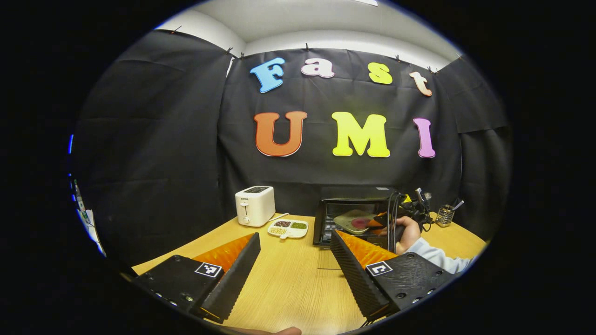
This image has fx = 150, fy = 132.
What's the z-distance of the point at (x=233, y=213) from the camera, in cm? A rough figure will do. Estimated at 84 cm.
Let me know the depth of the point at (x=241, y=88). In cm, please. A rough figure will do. Looks like 77 cm.
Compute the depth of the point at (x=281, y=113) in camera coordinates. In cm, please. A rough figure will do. Around 81 cm.
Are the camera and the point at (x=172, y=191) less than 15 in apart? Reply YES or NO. NO.
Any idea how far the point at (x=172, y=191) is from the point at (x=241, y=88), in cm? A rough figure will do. I'd say 79 cm.
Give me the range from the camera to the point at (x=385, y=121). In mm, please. 723 mm or so.
